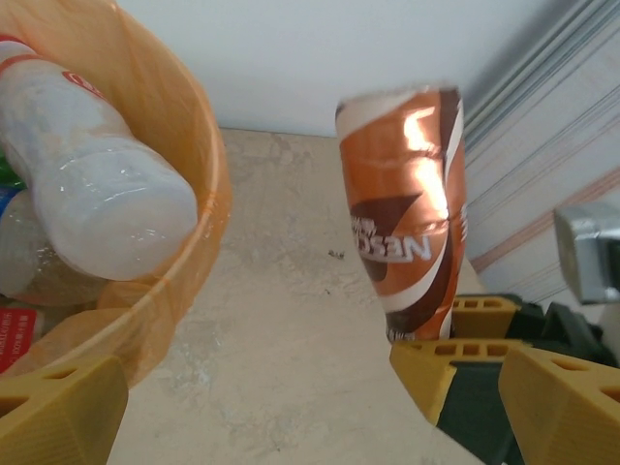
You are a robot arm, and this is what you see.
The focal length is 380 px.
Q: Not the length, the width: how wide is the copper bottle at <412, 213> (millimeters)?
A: Approx. 54 millimeters.
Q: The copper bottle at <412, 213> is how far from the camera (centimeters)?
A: Approx. 17.1 centimeters.
